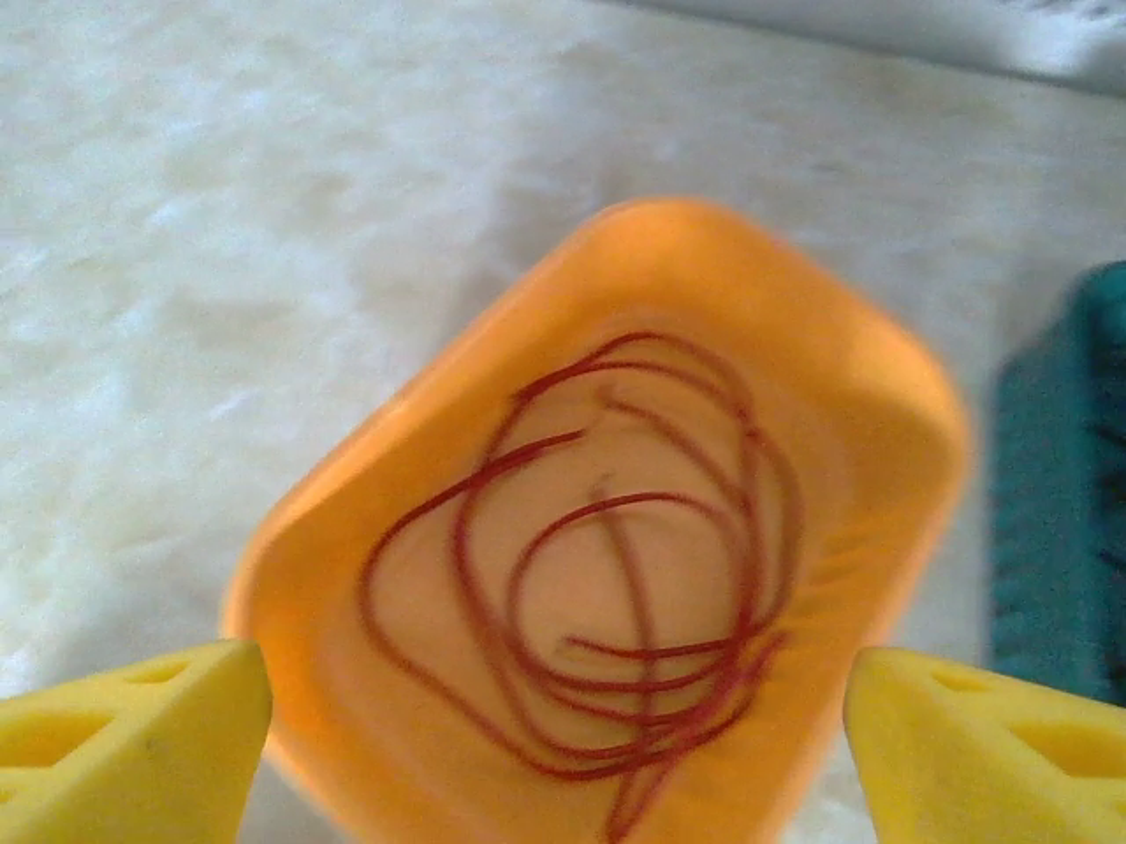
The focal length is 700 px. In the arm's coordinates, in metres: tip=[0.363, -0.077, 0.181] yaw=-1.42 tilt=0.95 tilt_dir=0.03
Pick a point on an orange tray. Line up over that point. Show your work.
Orange tray: at (866, 417)
Spot straight below the gripper: (472, 744)
Error right in the image ≈ 0.150 m
Error up in the image ≈ 0.123 m
Image right, in the arm's axes = (cos(yaw), sin(yaw)) = (cos(-1.42), sin(-1.42)) = (0.150, -0.989)
Image up, in the arm's axes = (-sin(yaw), cos(yaw)) = (0.989, 0.150)
Move = error right * image right + error up * image up = 0.150 * (0.150, -0.989) + 0.123 * (0.989, 0.150) = (0.144, -0.130) m
Target = tip + move = (0.363, -0.077) + (0.144, -0.130) = (0.507, -0.207) m
Distance to move = sqrt(0.144^2 + (-0.130)^2) = 0.194 m
Already lined up (within 0.02 m)? 0.194 >= 0.02, so no
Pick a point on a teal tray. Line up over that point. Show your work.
Teal tray: at (1058, 584)
Spot straight below the gripper: (472, 744)
Error right in the image ≈ 0.194 m
Error up in the image ≈ 0.050 m
Image right, in the arm's axes = (cos(yaw), sin(yaw)) = (cos(-1.42), sin(-1.42)) = (0.150, -0.989)
Image up, in the arm's axes = (-sin(yaw), cos(yaw)) = (0.989, 0.150)
Move = error right * image right + error up * image up = 0.194 * (0.150, -0.989) + 0.050 * (0.989, 0.150) = (0.079, -0.184) m
Target = tip + move = (0.363, -0.077) + (0.079, -0.184) = (0.442, -0.261) m
Distance to move = sqrt(0.079^2 + (-0.184)^2) = 0.200 m
Already lined up (within 0.02 m)? 0.200 >= 0.02, so no
